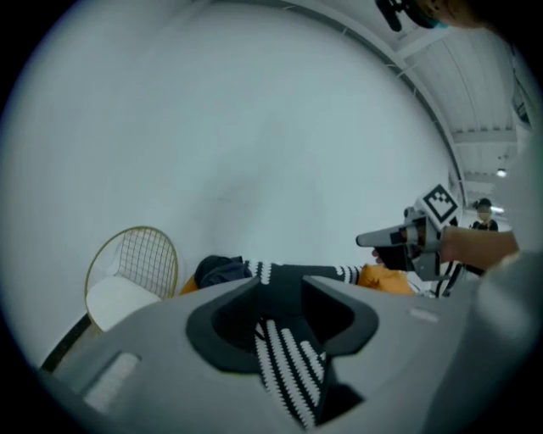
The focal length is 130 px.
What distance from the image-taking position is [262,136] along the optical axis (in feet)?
1.885

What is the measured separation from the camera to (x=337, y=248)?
2.533ft

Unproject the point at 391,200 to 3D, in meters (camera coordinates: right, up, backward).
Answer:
(0.927, 0.123, -0.804)

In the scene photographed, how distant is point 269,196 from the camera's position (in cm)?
64.0

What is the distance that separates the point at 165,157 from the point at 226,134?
0.323m

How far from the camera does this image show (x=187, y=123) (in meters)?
0.470

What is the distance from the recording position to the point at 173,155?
0.483 metres

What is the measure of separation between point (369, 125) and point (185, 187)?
3.986 feet

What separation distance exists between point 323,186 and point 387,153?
2.171ft

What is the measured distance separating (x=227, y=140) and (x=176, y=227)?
1.622ft

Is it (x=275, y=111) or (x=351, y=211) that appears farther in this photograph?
(x=351, y=211)

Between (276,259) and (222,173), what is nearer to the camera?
(222,173)

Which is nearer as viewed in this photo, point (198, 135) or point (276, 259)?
point (198, 135)

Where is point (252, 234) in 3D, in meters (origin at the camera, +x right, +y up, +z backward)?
(-0.116, -0.096, -0.656)

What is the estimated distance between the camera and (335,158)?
0.668 meters

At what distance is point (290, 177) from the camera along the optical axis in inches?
25.43

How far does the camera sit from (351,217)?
0.753m

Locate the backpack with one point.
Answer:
(219, 271)
